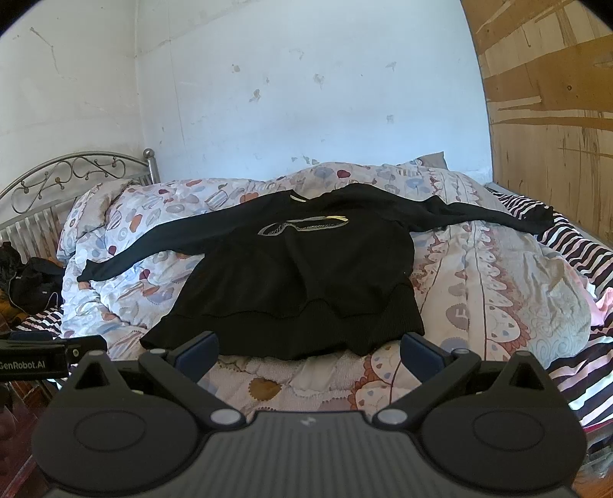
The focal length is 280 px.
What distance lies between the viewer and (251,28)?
1333 mm

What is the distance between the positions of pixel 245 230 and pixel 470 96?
154.2 cm

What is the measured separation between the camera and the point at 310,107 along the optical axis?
152.2 cm

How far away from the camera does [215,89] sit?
1.565 m

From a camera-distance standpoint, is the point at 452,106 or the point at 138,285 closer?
the point at 138,285

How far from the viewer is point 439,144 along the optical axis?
4.720 feet

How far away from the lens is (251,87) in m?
1.527

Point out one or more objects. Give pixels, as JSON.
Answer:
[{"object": "striped sheet", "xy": [582, 245]}]

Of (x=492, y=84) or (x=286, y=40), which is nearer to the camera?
(x=492, y=84)

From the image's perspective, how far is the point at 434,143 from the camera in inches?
56.87

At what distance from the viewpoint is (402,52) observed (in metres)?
1.250

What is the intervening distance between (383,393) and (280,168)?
168.7cm

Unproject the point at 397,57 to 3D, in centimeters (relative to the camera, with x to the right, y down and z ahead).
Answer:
(52.1, -122.3, 127.1)

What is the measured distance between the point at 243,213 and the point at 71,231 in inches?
28.93

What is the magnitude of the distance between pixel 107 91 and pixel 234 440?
90.72 inches

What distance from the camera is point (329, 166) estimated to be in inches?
36.11

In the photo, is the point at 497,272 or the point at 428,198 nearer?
the point at 497,272

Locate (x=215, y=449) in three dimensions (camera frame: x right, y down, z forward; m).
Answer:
(-0.018, 0.035, 0.044)
